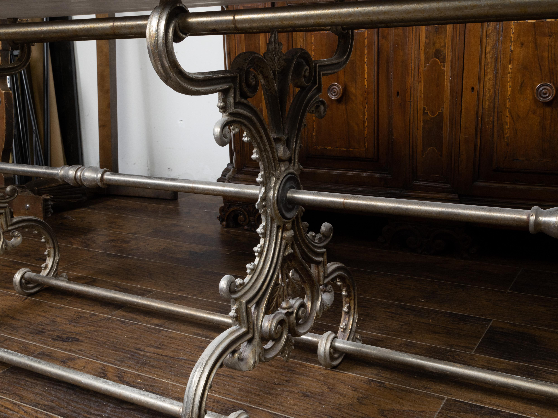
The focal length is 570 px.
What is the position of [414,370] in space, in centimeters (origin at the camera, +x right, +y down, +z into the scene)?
(31, 37, 128)

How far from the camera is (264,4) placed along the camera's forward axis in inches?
84.4

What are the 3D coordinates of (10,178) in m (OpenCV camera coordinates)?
(-1.12, -0.13, 2.35)

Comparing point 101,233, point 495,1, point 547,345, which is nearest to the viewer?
point 495,1

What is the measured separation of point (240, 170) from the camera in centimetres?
235

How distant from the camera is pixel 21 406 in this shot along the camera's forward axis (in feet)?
3.84

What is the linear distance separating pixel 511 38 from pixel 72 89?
7.71 ft

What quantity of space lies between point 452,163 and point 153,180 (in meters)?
1.17

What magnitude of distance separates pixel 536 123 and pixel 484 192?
279 millimetres

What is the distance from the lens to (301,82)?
1.07m

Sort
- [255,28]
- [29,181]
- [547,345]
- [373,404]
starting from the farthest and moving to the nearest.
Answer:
[29,181] > [547,345] > [373,404] > [255,28]

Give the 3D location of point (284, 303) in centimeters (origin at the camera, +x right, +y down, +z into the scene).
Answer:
(1, 18, 109)

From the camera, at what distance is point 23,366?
4.09 ft

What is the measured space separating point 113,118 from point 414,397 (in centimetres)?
232

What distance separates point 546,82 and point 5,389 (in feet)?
5.69

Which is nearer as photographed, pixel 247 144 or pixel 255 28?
pixel 255 28

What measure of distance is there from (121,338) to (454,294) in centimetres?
96

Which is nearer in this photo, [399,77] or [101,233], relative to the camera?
[399,77]

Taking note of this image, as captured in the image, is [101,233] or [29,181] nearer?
[101,233]

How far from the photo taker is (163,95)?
3.06 m

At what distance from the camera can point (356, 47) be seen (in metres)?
2.03

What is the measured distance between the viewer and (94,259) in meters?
2.08

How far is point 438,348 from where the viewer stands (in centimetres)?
137
